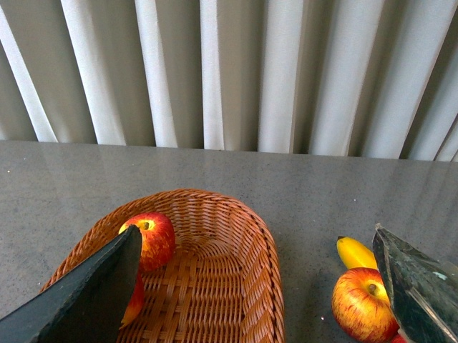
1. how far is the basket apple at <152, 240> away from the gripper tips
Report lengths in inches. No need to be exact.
approximately 10 inches
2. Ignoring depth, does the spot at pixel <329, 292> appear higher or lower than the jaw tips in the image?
lower
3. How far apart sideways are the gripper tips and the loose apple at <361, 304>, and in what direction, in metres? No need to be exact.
0.12 metres to the right
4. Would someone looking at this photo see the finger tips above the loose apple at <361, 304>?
yes
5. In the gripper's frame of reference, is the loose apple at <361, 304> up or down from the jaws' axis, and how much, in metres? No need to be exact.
0.18 metres down
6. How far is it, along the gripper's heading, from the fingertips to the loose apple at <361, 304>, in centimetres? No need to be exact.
approximately 10 centimetres
